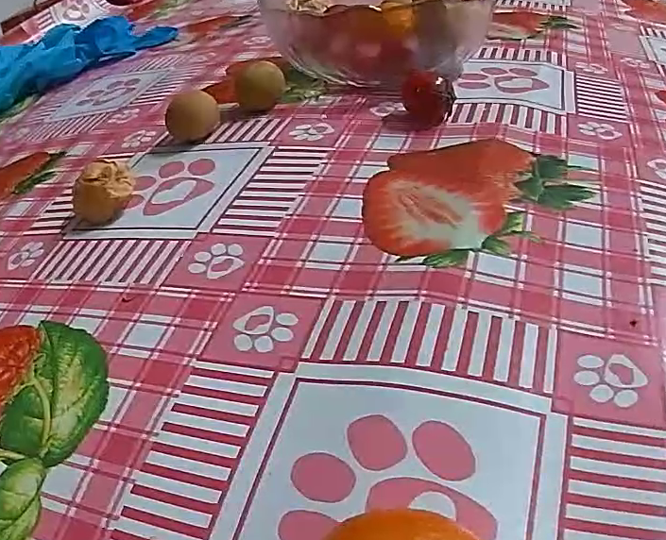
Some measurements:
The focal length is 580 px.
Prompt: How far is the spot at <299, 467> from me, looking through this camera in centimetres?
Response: approximately 13.0 centimeters

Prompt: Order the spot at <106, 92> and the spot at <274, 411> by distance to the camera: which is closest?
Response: the spot at <274, 411>

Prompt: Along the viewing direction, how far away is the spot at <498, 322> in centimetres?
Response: approximately 15.7 centimeters

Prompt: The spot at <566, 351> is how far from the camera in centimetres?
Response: approximately 14.6 centimeters

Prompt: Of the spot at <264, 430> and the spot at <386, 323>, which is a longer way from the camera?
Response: the spot at <386, 323>

